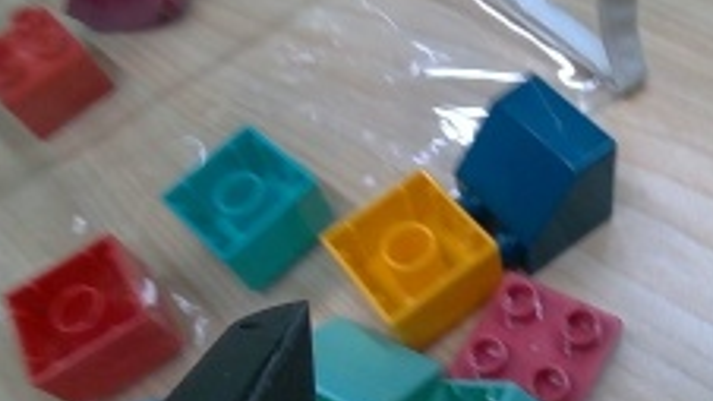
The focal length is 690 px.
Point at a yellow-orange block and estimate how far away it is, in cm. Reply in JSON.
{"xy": [414, 254], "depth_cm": 17.1}
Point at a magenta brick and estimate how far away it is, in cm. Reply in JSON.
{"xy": [541, 345], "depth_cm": 16.1}
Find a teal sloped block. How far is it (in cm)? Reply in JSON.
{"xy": [247, 200], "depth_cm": 18.7}
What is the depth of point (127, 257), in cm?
17.9
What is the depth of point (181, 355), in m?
0.185
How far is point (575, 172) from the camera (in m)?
0.157
